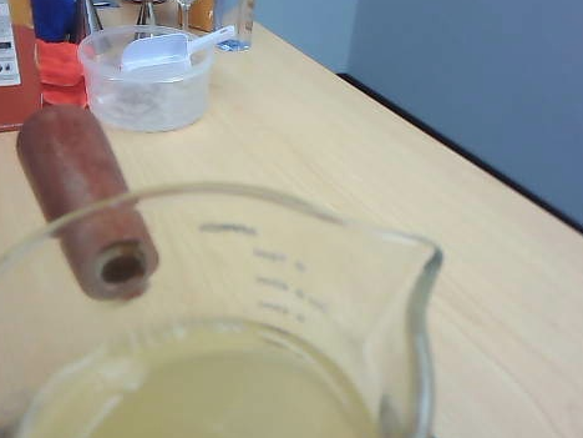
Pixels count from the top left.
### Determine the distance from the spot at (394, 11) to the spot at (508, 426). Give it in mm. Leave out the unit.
2060

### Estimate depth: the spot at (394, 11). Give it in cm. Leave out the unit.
220.6

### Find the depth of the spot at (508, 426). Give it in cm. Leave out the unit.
39.5

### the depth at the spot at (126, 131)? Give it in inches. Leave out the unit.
25.6

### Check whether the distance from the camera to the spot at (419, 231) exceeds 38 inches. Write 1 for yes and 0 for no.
0

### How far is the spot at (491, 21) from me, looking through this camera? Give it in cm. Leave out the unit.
182.9

